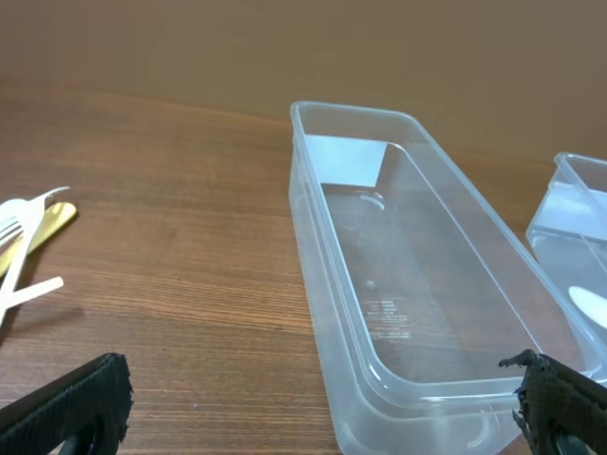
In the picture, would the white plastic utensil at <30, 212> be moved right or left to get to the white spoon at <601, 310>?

right

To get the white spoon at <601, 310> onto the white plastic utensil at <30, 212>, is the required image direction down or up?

up

